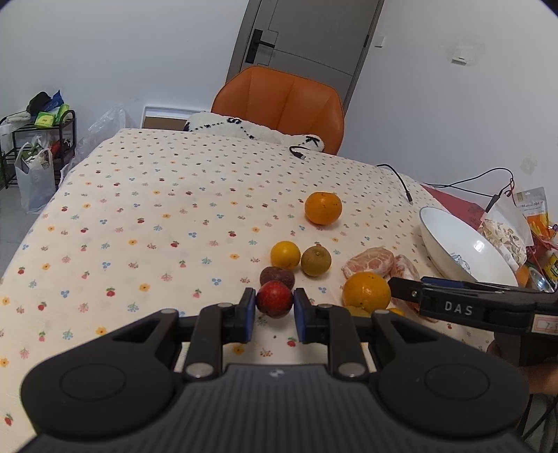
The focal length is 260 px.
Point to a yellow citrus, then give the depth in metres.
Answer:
(285,254), 0.212 metres

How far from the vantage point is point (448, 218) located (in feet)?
1.239

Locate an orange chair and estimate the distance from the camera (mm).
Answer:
[279,105], 885 mm

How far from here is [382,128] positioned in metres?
1.376

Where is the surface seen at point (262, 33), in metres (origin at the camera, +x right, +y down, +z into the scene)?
(-0.085, -1.233, 1.251)

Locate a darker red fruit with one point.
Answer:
(277, 277)

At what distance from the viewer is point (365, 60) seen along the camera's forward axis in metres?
1.469

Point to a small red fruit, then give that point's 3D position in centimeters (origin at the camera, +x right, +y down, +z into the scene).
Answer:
(274, 299), at (-0.1, 3.8, 14.7)

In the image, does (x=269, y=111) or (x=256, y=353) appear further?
(x=269, y=111)

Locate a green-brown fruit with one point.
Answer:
[316, 261]

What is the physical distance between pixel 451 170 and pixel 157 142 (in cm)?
114.7

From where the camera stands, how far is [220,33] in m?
1.204

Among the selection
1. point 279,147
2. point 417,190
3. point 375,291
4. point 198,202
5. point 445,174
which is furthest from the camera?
point 445,174

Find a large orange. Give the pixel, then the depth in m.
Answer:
[366,292], 0.184 m

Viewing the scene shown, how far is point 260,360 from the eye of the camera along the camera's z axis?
0.489ft

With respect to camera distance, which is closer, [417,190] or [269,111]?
[417,190]

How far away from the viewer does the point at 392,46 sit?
1.211m

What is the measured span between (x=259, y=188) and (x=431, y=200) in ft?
1.470

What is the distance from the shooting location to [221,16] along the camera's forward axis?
3.704ft

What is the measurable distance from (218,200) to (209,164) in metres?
0.099

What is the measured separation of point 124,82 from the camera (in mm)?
1209

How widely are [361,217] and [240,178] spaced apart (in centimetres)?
17.3

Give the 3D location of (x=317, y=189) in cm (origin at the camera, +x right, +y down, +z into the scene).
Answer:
(6.3, -6.6, 38.7)
